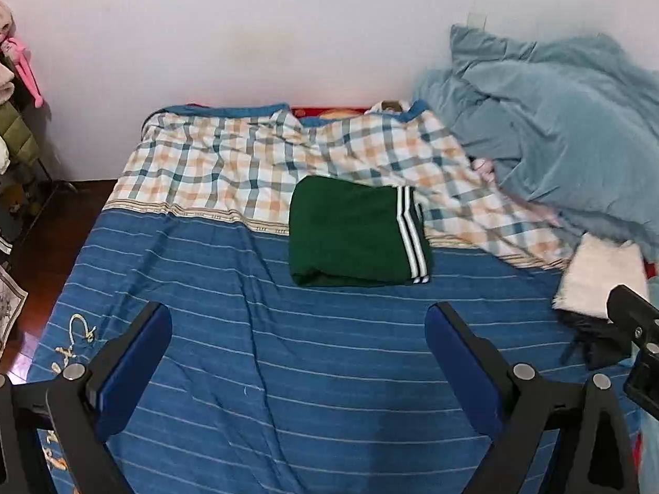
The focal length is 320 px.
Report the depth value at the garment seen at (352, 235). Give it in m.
The z-distance from the camera to the garment seen at (352, 235) is 0.702 m.
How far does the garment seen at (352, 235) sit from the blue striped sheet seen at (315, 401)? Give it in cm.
A string stretched from the blue striped sheet seen at (315, 401) to the garment seen at (352, 235) would measure 36.5 cm.
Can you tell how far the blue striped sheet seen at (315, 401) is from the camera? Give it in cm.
The distance between the lens and the blue striped sheet seen at (315, 401) is 49.8 cm.
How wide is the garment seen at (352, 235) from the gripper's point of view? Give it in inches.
The garment seen at (352, 235) is roughly 12.0 in across.
